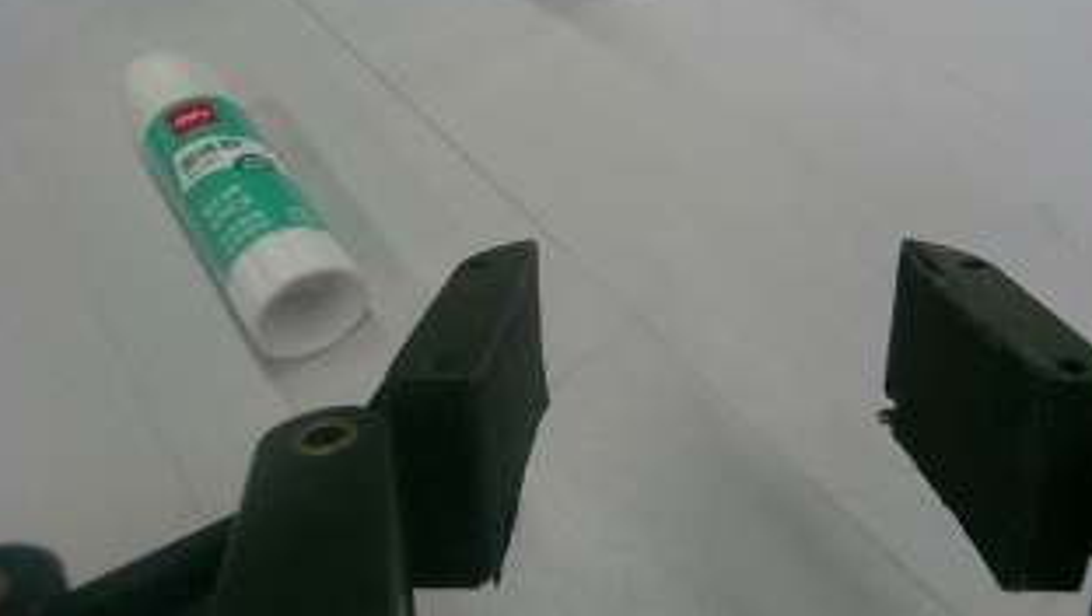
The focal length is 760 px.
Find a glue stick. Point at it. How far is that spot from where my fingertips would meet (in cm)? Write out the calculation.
Where the fingertips would meet: pixel (709, 302), depth ≈ 11.2 cm
Glue stick: pixel (281, 267), depth ≈ 15.4 cm
Forward = object depth - fingertip depth = 15.4 - 11.2 = 4.2 cm
Right of the fingertips ≈ -8.3 cm
Down from the fingertips ≈ -0.4 cm
Total distance = √(forward² + right² + down²) = √(4.2² + (-8.3)² + (-0.4)²) = 9.3 cm
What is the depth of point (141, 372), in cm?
17.1
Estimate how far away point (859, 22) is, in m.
0.220
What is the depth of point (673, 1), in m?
0.233
